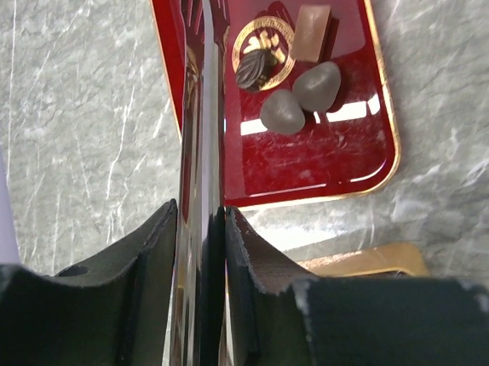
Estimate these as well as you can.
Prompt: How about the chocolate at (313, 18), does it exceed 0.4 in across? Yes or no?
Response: Yes

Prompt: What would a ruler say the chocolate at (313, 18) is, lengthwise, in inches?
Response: 1.4 in

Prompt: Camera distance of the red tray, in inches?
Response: 9.5 in

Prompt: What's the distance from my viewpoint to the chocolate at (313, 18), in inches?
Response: 8.8 in

